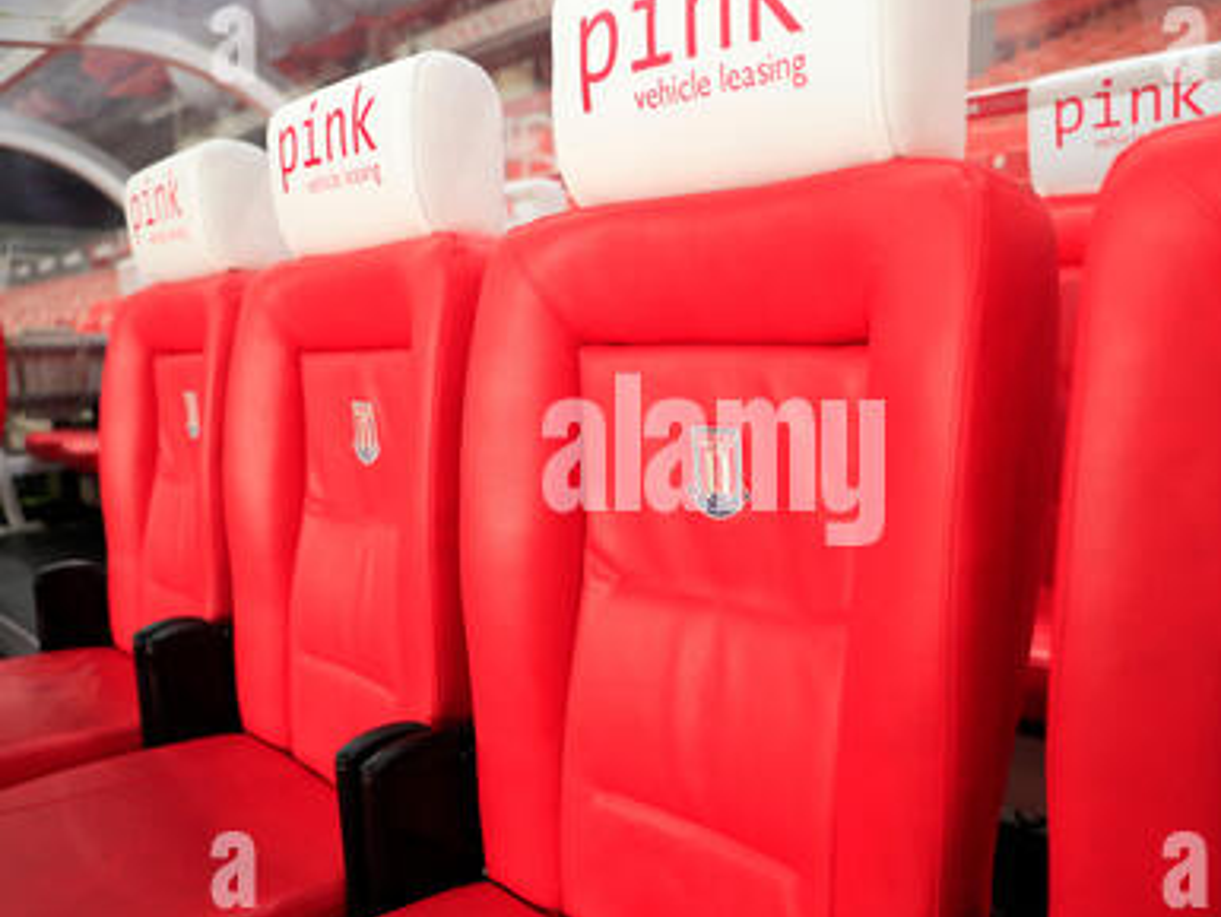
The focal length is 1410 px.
bigger (the seat backrest at (359, 404) or the white headrest cover at (391, 157)) ... the seat backrest
point-to-point distance the white headrest cover at (391, 157)–the seat backrest at (359, 404) ... 0.27 meters
sensor-to-white headrest cover at (391, 157) distance ... 1.40 meters
